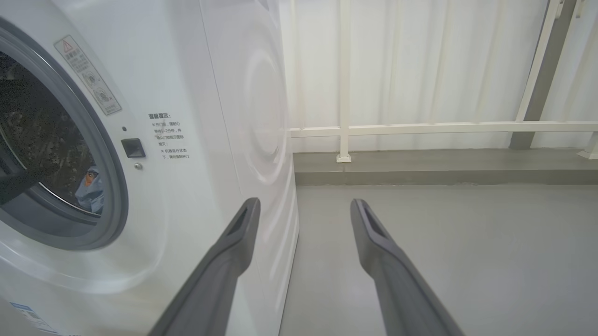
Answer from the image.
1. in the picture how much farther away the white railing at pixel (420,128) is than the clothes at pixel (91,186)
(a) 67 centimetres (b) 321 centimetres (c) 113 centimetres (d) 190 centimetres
a
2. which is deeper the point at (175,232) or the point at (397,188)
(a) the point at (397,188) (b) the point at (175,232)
a
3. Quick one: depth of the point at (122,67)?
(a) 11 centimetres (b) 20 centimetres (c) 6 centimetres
b
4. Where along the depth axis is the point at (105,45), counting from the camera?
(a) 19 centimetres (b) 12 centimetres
a
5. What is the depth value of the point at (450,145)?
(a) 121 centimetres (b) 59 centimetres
a
